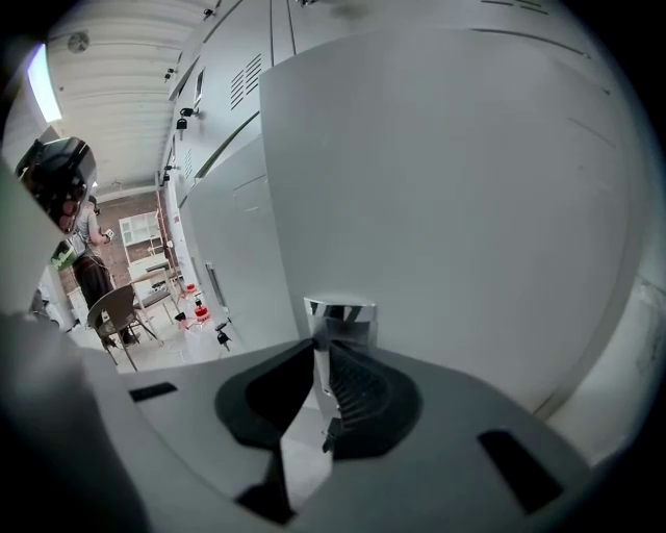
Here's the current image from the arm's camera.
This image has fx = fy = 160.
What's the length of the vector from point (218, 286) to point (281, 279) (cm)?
19.0 centimetres
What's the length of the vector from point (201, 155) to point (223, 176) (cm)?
13.0 centimetres
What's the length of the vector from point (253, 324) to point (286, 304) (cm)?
11.4 centimetres
